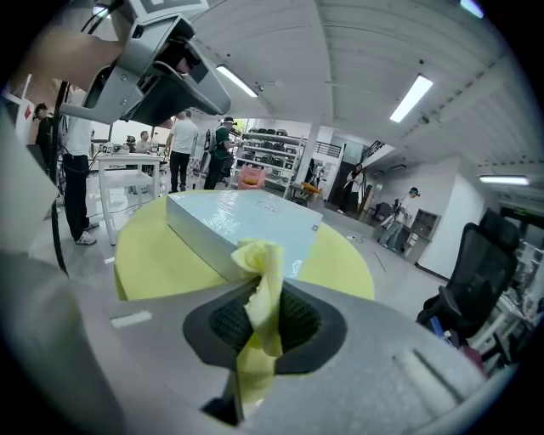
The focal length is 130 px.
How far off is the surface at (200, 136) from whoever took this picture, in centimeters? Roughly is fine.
484 cm
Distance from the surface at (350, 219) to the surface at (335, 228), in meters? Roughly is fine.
0.80 m
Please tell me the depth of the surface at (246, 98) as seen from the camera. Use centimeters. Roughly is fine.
297 cm
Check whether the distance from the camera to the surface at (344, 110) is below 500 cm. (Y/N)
Y
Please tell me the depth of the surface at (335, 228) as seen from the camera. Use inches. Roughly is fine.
114 in
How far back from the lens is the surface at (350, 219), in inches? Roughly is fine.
128 in
